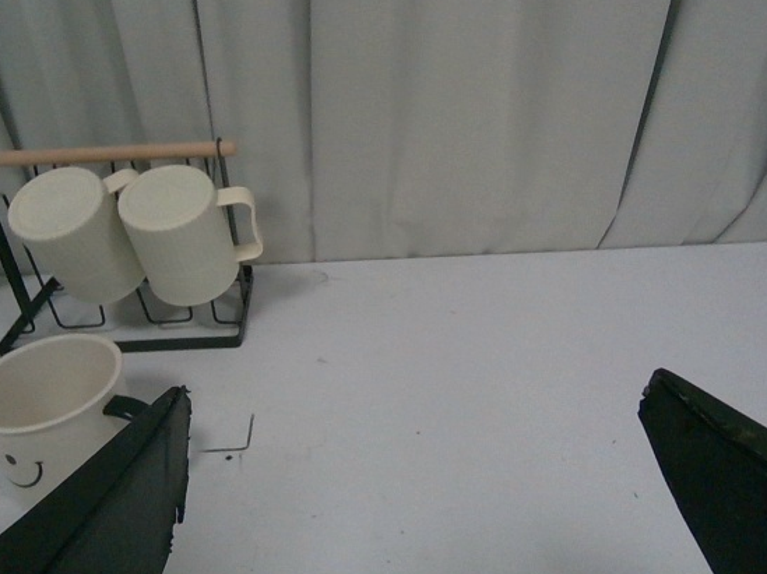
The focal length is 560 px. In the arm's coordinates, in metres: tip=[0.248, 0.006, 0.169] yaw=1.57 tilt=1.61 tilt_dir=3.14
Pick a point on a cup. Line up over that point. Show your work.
Cup: at (42, 405)
Spot straight below the gripper: below the picture
Offset right in the picture ≈ -0.232 m
Offset up in the picture ≈ 0.223 m
Picture right, in the arm's axes = (cos(yaw), sin(yaw)) = (cos(1.57), sin(1.57)) = (0.001, 1.000)
Picture up, in the arm's axes = (-sin(yaw), cos(yaw)) = (-1.000, 0.001)
Move = offset right × picture right + offset up × picture up = -0.232 × (0.001, 1.000) + 0.223 × (-1.000, 0.001) = (-0.223, -0.232) m
Goal = tip + move = (0.248, 0.006) + (-0.223, -0.232) = (0.025, -0.226) m
Distance to move = √((-0.223)² + (-0.232)²) = 0.322 m
Lined up before moving (within 0.02 m)? 0.322 ≥ 0.02, so no
